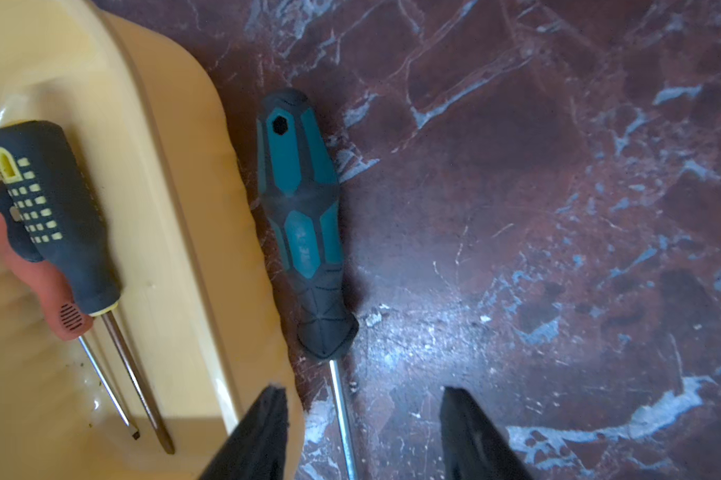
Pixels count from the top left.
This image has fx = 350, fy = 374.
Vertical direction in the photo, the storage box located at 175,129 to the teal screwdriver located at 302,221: down.
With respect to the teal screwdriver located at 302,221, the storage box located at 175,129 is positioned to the left in the frame.
